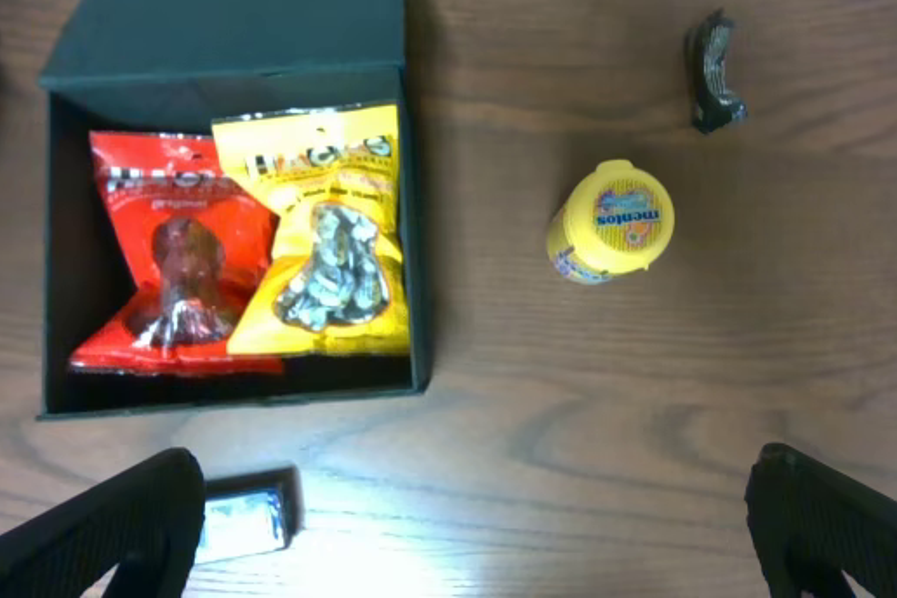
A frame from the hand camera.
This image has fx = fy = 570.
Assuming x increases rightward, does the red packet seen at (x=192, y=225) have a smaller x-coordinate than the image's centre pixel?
yes
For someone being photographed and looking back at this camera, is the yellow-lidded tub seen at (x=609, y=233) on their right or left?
left
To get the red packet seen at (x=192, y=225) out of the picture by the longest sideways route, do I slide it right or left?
right
